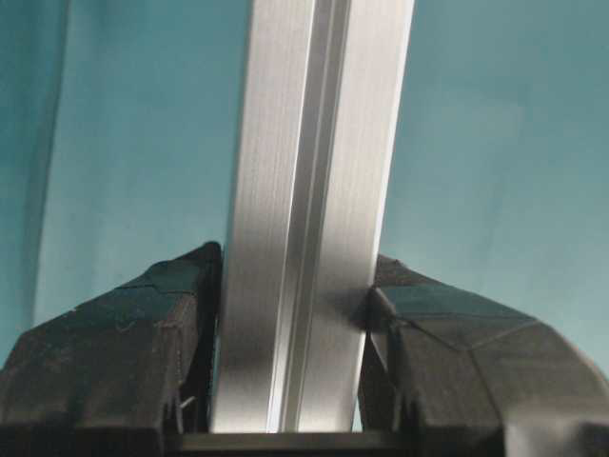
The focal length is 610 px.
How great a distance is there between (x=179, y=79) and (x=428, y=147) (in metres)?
0.189

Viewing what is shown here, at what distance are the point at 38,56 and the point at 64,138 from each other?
0.058 m

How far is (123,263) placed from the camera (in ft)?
1.455

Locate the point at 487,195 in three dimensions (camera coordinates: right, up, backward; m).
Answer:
(0.148, 0.022, -0.462)

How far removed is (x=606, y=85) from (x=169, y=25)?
1.065ft

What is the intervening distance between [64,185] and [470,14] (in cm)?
31.6

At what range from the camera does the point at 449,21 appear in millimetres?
435

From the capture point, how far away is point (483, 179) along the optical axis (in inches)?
18.11

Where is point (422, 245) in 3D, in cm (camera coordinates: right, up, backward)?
(9.9, -1.6, -46.7)

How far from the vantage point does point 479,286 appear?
473 millimetres

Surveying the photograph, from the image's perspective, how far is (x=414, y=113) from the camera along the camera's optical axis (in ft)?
1.470

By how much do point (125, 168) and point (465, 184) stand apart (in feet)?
0.830

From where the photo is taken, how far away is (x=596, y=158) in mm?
462

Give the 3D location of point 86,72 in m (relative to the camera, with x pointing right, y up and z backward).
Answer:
(-0.144, 0.106, -0.420)

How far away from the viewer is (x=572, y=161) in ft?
1.514

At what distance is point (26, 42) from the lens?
1.351 ft

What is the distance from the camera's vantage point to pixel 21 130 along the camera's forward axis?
0.422 metres

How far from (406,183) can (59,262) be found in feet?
0.864
